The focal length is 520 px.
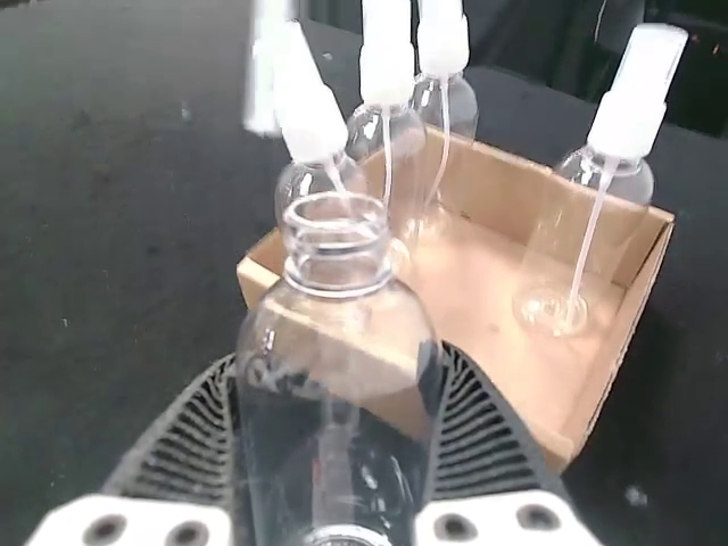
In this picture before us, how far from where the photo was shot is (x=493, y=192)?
0.952 feet

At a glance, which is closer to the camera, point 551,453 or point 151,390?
point 551,453

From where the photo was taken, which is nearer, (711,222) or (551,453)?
(551,453)

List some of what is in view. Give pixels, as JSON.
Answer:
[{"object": "uncapped bottle", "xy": [334, 262]}]

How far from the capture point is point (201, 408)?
3.98 inches

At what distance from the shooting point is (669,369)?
9.68 inches

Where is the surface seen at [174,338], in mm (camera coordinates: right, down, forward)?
(-91, 35, 257)

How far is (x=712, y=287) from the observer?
0.28 m

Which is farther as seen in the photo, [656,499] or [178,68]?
[178,68]

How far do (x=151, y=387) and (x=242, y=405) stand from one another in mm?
150

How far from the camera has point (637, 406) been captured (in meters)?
0.23

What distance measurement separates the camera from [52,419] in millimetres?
229

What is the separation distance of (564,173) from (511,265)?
0.08 m

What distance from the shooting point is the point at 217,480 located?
0.09 m

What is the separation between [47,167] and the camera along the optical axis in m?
0.34

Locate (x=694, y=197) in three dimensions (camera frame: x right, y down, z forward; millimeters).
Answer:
(214, -45, 330)

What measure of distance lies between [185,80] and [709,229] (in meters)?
0.38

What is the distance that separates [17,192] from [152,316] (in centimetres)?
14.0
